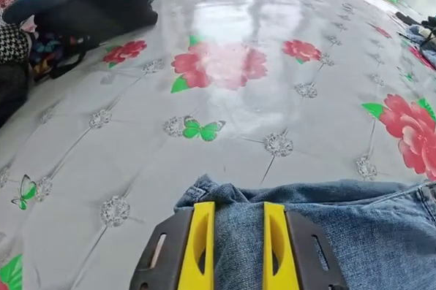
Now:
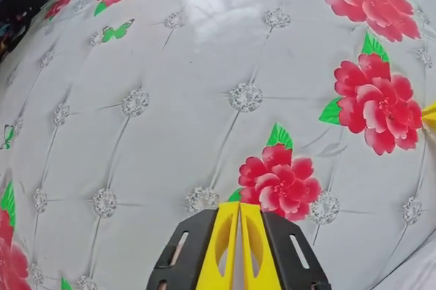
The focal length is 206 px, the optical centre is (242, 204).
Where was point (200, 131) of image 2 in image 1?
hidden
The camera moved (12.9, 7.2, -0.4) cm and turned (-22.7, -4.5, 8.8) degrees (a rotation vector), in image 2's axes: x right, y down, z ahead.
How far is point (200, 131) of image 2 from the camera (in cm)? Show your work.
Match in image 1: hidden, so can't triangulate
Depth ≈ 21.1 cm
